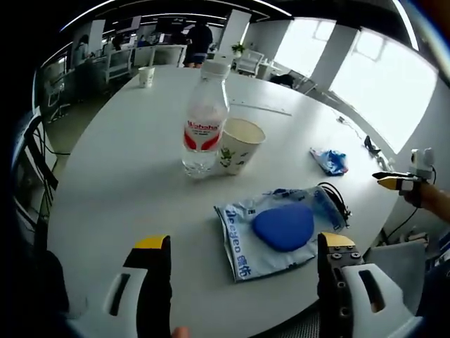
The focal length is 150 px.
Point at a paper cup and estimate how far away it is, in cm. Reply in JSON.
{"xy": [240, 134], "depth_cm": 25.0}
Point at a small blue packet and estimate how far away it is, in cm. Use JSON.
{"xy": [330, 160], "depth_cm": 39.1}
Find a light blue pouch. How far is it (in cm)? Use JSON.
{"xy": [252, 258], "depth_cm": 17.3}
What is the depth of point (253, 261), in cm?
17.1
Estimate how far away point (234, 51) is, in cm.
251.7
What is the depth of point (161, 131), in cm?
29.0
